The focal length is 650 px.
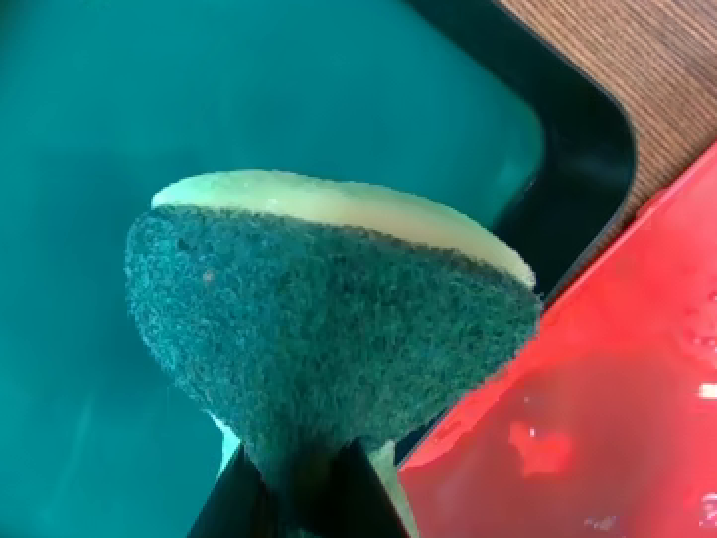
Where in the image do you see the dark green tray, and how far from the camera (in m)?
[261,80], 0.193 m

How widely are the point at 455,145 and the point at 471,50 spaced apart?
0.030 meters

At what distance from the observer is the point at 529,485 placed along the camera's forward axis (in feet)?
0.880

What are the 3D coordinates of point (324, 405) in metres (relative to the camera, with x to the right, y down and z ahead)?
(-0.005, 0.018, 0.085)

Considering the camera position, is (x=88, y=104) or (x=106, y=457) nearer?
(x=88, y=104)

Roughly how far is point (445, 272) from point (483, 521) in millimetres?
217

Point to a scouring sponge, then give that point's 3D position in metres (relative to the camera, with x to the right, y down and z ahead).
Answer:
[332, 328], at (-0.003, 0.008, 0.083)

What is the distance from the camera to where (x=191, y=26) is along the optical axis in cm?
18.4

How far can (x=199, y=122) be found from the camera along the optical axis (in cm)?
19.5

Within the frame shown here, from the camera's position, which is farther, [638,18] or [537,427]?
[537,427]

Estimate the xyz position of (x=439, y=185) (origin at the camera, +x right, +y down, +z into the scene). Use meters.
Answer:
(0.026, -0.028, 0.214)

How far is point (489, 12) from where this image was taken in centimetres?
16.3

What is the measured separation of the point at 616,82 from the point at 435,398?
164 mm

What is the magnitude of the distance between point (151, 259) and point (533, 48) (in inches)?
4.90

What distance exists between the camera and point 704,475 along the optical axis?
10.95 inches

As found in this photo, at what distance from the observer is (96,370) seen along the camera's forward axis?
8.68 inches

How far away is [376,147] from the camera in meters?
0.206

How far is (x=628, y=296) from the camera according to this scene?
9.50 inches

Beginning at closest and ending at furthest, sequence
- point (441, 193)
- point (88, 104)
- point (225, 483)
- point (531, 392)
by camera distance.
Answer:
point (225, 483) < point (88, 104) < point (441, 193) < point (531, 392)
